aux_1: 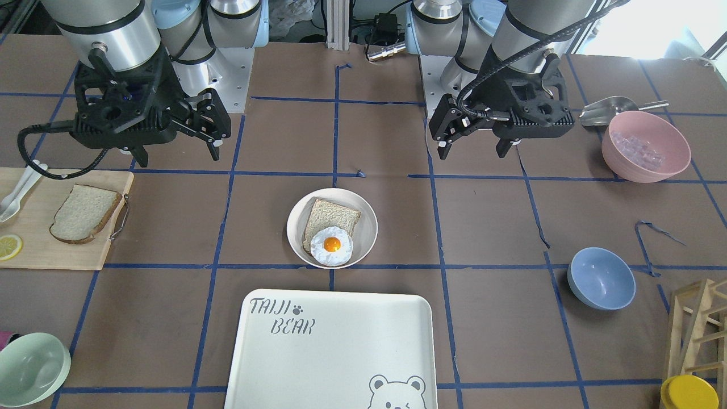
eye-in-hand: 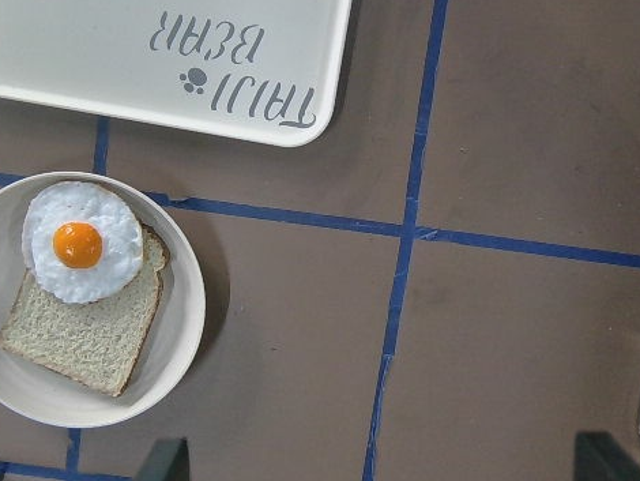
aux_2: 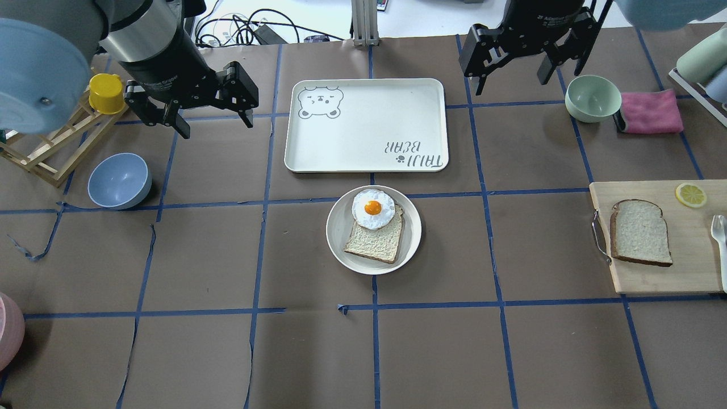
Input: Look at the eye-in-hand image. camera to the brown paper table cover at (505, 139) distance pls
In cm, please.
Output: About 48.0 cm.
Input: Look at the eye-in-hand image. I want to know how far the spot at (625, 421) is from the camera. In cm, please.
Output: 51.4 cm from the camera.
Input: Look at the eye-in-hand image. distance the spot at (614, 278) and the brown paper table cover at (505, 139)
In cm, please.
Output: 14.1 cm
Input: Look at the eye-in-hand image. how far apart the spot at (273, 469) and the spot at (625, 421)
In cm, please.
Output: 28.9 cm or so.
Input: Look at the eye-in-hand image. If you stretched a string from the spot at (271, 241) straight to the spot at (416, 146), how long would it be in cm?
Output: Around 13.4 cm.
